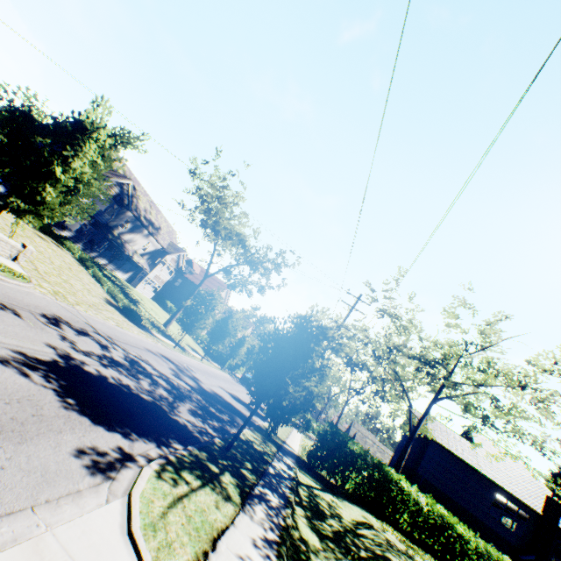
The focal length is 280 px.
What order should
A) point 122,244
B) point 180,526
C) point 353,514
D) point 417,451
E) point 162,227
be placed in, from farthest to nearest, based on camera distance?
point 162,227 → point 122,244 → point 417,451 → point 353,514 → point 180,526

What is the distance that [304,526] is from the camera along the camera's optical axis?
9.09 m

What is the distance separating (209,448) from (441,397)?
17865 millimetres

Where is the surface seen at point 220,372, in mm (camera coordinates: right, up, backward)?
(-7425, -11436, -34688)

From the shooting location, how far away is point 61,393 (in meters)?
6.17

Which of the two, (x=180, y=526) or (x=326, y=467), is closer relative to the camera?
(x=180, y=526)

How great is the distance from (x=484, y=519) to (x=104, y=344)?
33.6 metres

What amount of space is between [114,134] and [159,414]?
10218mm

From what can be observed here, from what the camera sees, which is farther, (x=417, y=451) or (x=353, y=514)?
(x=417, y=451)

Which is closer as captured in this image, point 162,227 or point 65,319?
point 65,319

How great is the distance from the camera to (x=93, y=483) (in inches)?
175

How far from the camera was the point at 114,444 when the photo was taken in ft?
19.0

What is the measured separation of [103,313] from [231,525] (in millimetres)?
14802

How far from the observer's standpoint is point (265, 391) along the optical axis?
35.3 feet

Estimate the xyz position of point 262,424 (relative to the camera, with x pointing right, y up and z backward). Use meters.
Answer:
(-1.33, -10.67, -20.77)

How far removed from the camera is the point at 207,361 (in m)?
34.5

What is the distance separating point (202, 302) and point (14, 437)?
2133cm

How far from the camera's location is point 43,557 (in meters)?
3.03

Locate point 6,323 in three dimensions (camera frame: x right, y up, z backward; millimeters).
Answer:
(-7118, -1105, -7289)

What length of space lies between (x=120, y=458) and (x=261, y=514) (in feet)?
13.9

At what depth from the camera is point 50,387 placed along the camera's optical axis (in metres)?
6.06

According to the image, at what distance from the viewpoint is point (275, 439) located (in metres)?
19.0

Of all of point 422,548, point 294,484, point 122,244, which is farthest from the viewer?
point 122,244
